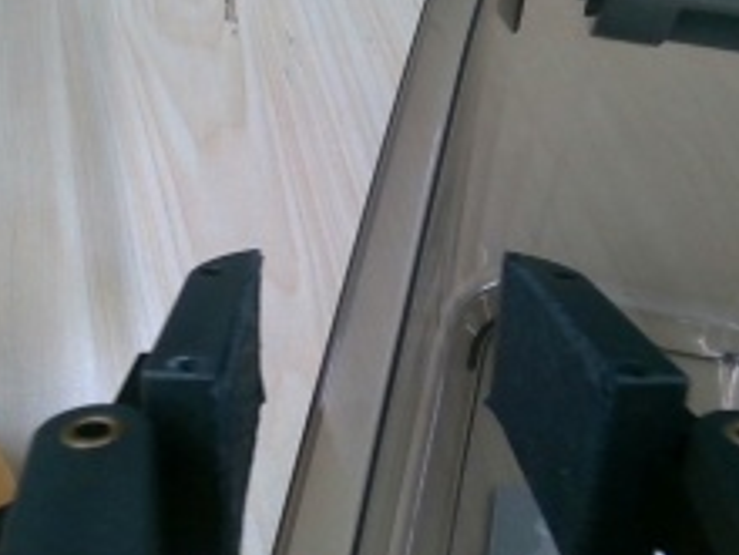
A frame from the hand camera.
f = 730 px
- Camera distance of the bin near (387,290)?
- 0.118 m
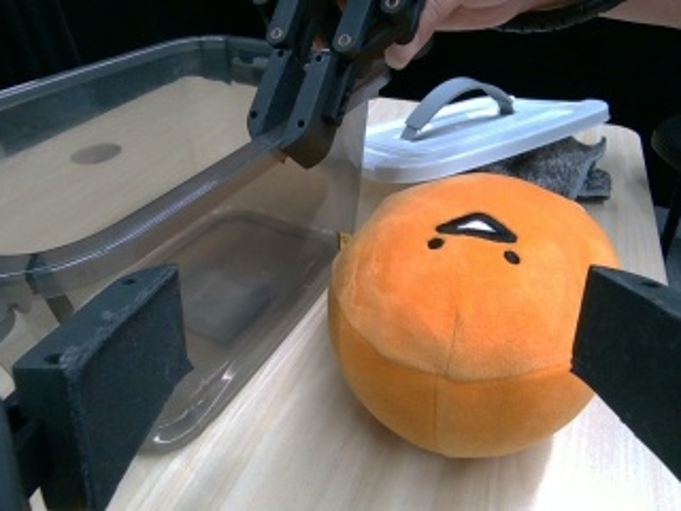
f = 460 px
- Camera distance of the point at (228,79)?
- 0.328 m
